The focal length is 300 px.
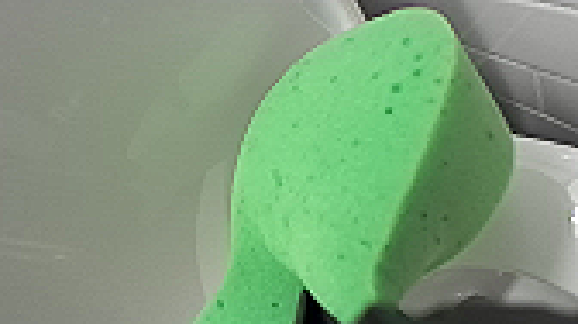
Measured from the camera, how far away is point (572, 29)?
19.7 cm

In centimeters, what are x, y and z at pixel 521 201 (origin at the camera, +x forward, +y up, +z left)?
(17.4, -2.2, -14.1)

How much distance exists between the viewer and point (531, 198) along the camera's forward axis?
0.562 ft

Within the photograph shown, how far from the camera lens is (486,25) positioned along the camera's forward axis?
25.1 cm

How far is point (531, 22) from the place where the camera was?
21.6 centimetres

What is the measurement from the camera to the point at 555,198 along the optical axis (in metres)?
0.164

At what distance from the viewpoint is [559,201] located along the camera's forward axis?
0.163m

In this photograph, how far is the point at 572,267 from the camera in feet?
0.503

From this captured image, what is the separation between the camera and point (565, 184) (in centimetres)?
16.3

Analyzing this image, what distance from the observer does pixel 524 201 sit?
0.173 m
